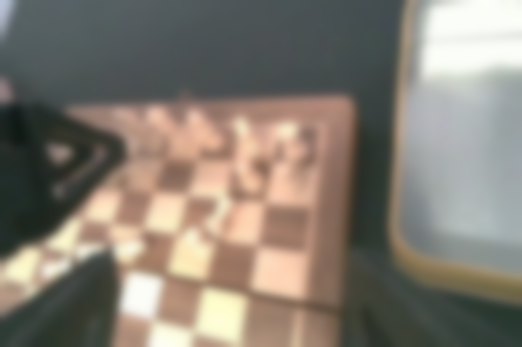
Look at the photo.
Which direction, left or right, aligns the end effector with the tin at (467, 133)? right
